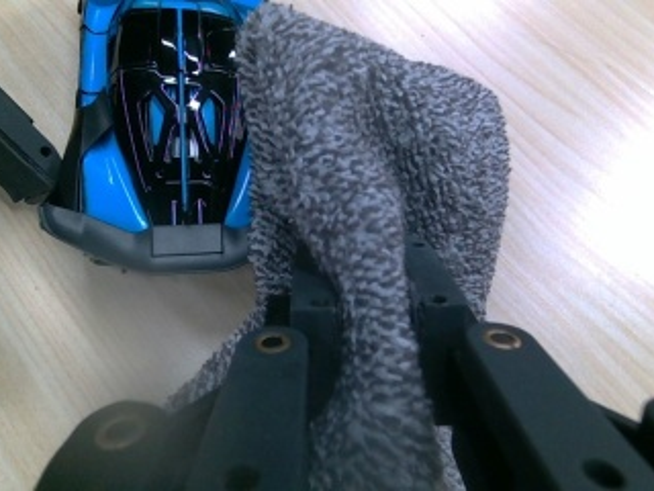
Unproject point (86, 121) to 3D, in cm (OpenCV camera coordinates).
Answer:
(-6.7, -3.5, 12.2)

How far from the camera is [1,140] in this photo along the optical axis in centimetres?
11.2

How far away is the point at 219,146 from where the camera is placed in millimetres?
127

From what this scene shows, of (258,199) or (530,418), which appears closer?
(530,418)

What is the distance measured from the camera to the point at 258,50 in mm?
93

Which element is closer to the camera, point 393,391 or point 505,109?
point 393,391

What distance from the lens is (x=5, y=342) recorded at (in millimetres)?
121

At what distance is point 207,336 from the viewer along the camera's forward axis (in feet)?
0.44

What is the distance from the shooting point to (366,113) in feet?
0.31

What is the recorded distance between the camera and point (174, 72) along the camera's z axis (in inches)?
5.27

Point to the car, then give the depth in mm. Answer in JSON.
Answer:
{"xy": [164, 113], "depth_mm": 127}

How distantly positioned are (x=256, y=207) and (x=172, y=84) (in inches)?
2.40

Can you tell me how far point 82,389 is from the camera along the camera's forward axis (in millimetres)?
120

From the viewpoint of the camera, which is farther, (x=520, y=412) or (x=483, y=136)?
(x=483, y=136)

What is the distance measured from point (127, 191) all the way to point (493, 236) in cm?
9.4

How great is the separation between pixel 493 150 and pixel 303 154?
0.05 meters

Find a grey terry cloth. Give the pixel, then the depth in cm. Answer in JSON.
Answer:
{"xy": [348, 154], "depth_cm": 8.8}

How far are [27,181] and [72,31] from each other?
3.39 inches

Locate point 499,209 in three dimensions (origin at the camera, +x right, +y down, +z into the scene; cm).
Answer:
(4.2, -0.9, 10.8)
